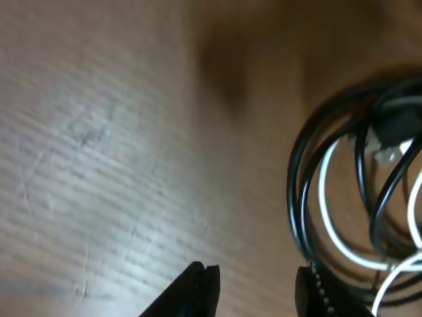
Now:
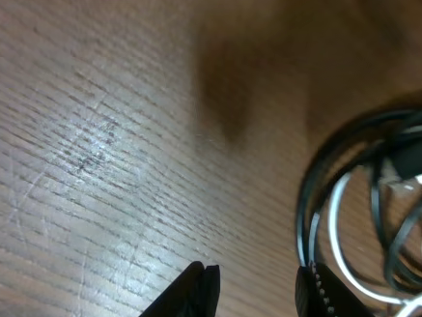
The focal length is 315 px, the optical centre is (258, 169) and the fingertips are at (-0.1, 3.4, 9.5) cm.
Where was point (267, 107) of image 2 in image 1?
[261, 82]
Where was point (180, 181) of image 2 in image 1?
[178, 154]
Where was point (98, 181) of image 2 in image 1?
[99, 155]
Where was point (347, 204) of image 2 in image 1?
[334, 173]
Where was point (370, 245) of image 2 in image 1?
[357, 214]
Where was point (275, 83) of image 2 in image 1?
[267, 59]
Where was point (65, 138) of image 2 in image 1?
[67, 115]
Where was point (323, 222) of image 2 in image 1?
[313, 192]
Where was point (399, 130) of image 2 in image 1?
[381, 102]
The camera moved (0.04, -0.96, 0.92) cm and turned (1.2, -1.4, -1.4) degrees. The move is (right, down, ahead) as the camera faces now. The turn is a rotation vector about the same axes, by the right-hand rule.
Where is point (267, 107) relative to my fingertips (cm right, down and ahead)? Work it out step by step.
In image 1: (261, 82)
Lens distortion: small
Corrected for the turn = (261, 82) rotated by (-1.2, 1.4, 1.4) degrees = (271, 89)
Disparity in y = 89 − 107 = -18 px
Pixels from centre = 89 − 169 = -80 px
Depth = (focal length × move down − pixels from centre × move ahead) / disparity = (315 × (-0.96) − (-80) × 0.92) / (-18) = (-302.4 − (-73.6)) / (-18) = -228.8 / (-18) = 12.7 cm
Right of the camera = (x − centre x) × depth / focal length = (267 − 258) × 12.7 / 315 = 0.4 cm
Down from the camera = (y − centre y) × depth / focal length = (107 − 169) × 12.7 / 315 = -2.5 cm
From the fingertips = (right, down, depth) − fingertips = (0.4, -2.5, 12.7) − (-0.1, 3.4, 9.5) = (0.5, -5.9, 3.2) cm
Would closing now pinch that exact spot? no
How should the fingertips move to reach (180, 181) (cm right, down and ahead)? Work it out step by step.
In image 1: (178, 154)
Lens distortion: small
Corrected for the turn = (178, 154) rotated by (-1.2, 1.4, 1.4) degrees = (187, 159)
Disparity in y = 159 − 181 = -22 px
Pixels from centre = 159 − 169 = -10 px
Depth = (focal length × move down − pixels from centre × move ahead) / disparity = (315 × (-0.96) − (-10) × 0.92) / (-22) = (-302.4 − (-9.2)) / (-22) = -293.2 / (-22) = 13.3 cm
Right of the camera = (x − centre x) × depth / focal length = (180 − 258) × 13.3 / 315 = -3.3 cm
Down from the camera = (y − centre y) × depth / focal length = (181 − 169) × 13.3 / 315 = 0.5 cm
From the fingertips = (right, down, depth) − fingertips = (-3.3, 0.5, 13.3) − (-0.1, 3.4, 9.5) = (-3.2, -2.9, 3.8) cm
Would closing now pinch that exact spot? no
